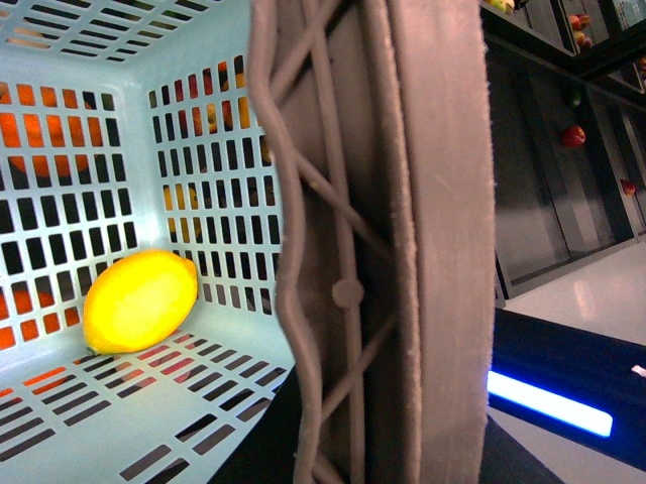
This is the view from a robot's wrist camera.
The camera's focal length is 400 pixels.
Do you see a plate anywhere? No
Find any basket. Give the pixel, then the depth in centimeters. (x=228, y=190), 28.2 cm
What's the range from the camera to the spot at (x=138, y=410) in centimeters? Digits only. 23.4
